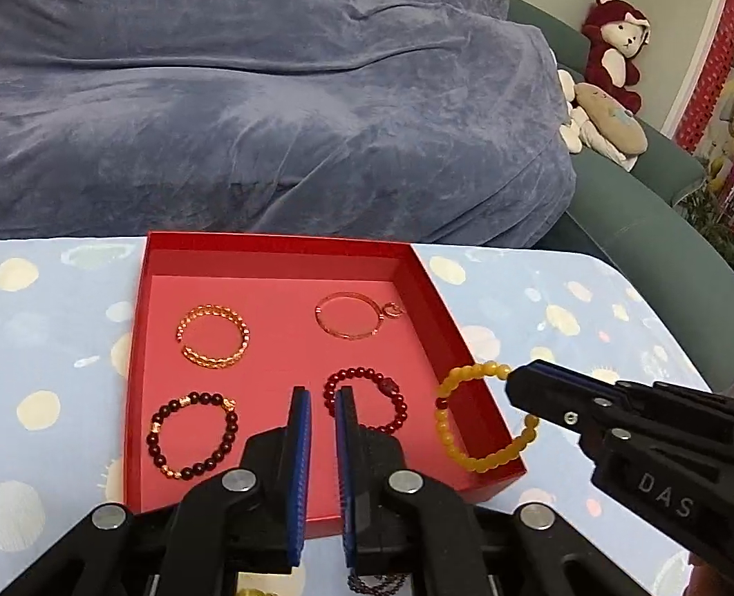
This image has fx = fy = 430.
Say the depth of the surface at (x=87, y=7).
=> About 0.728m from the camera.
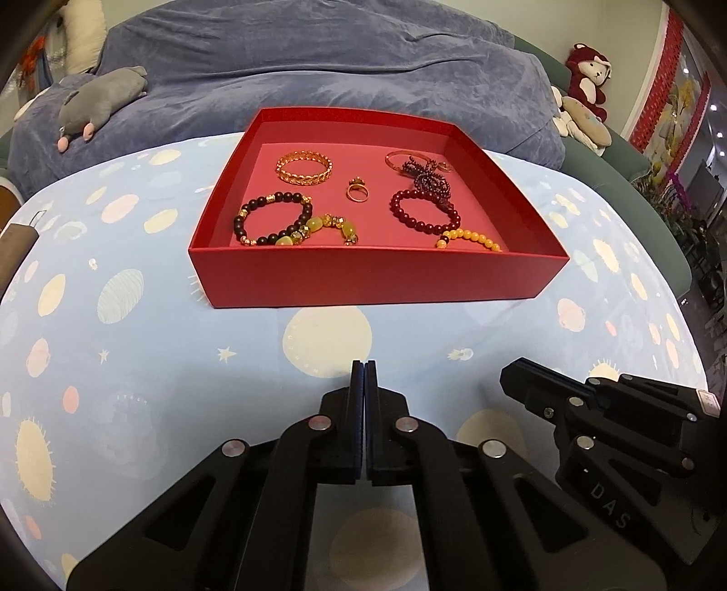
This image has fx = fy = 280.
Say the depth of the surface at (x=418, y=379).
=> About 0.150m from the camera.
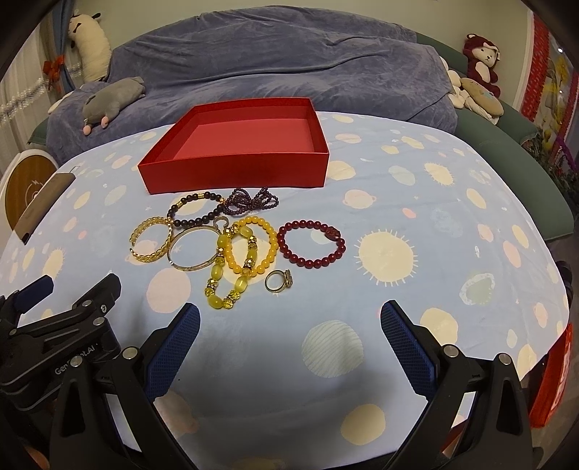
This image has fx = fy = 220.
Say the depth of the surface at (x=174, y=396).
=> About 0.127m from the camera.
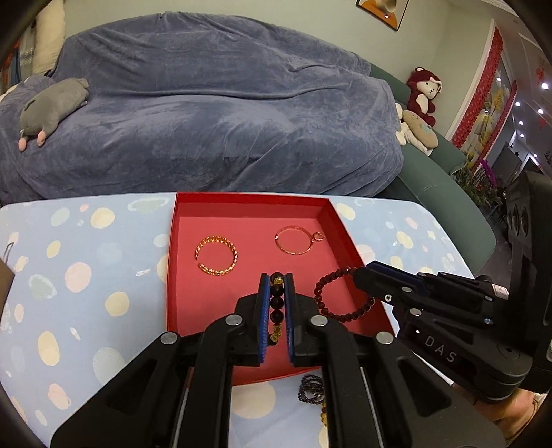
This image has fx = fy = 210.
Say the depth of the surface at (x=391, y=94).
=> About 1.090m from the camera.
